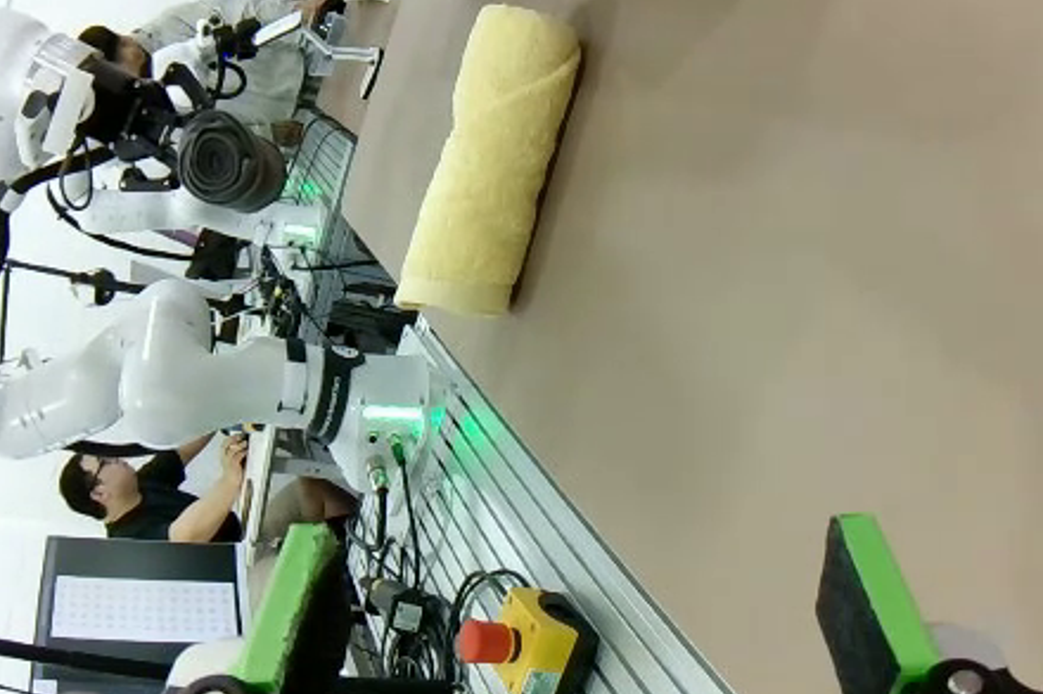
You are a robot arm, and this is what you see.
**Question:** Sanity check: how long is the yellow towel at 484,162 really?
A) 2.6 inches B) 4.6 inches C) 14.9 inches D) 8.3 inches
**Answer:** D) 8.3 inches

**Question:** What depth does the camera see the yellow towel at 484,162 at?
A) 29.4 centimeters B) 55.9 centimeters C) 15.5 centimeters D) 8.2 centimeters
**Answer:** B) 55.9 centimeters

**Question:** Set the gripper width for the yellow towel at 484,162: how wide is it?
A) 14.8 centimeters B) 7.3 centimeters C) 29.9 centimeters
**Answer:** B) 7.3 centimeters

